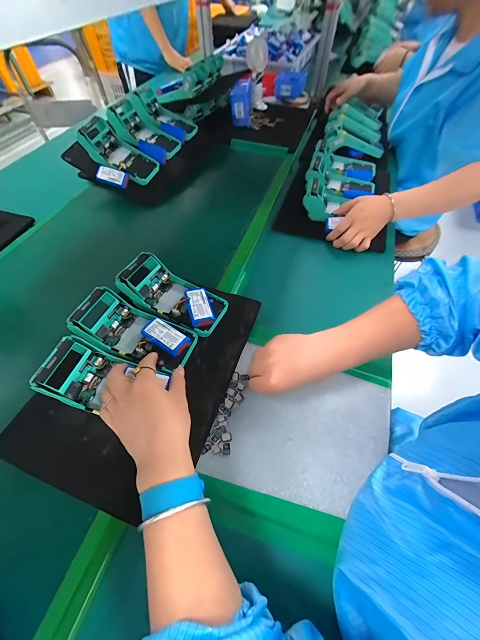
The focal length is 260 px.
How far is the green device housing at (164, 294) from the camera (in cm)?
42.3
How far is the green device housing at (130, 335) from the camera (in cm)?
39.1
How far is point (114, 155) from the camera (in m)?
0.60
